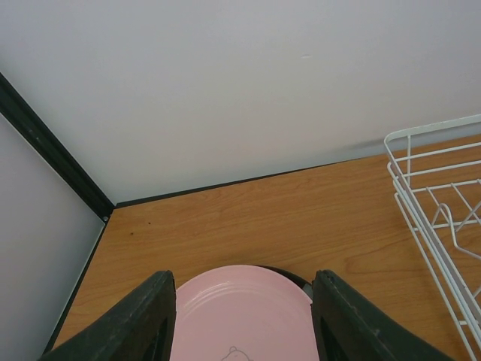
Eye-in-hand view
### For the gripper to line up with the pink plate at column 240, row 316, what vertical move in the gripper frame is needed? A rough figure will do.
Should be 0.19 meters down.

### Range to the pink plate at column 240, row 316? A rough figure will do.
I'd estimate 0.31 meters.

